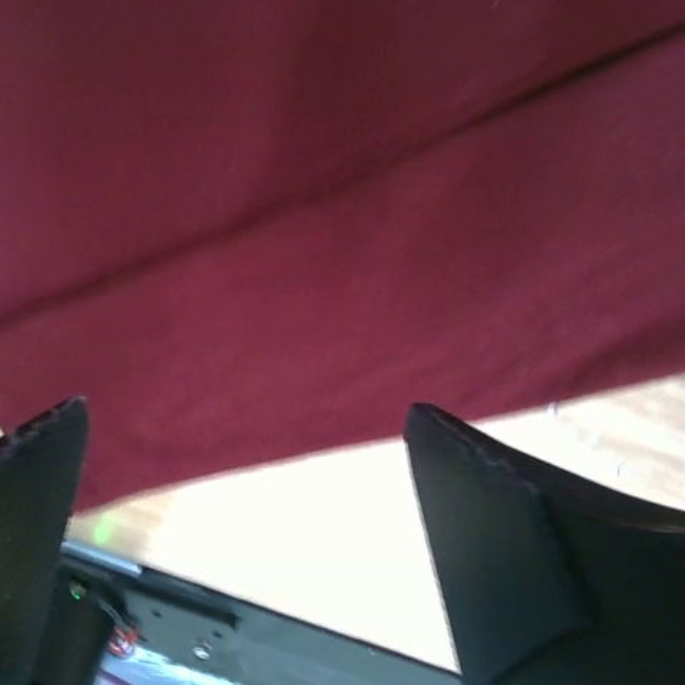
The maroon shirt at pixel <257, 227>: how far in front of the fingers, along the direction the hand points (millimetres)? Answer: roughly 67 mm
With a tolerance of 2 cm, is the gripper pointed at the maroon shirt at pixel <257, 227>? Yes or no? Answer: yes
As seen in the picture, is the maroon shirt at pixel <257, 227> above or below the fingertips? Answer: above
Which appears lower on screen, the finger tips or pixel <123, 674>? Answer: pixel <123, 674>
